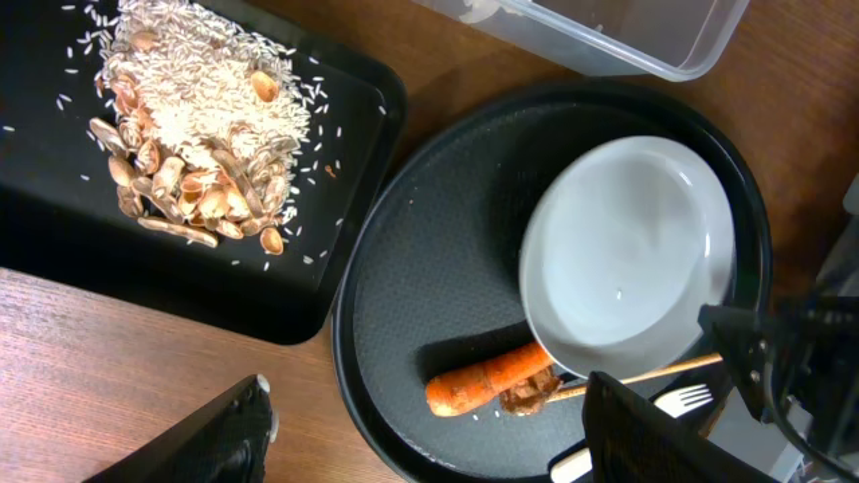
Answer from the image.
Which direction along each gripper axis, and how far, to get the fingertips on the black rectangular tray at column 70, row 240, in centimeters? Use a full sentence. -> The TCP reaches the black rectangular tray at column 70, row 240 after a tool-frame translation of 23.2cm left, 5.0cm down and 17.9cm forward.
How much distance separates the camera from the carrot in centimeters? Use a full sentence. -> The depth at the carrot is 33.4cm.
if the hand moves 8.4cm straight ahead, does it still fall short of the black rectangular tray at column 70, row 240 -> yes
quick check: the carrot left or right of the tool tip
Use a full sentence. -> To line up with the carrot, the gripper must shift right.
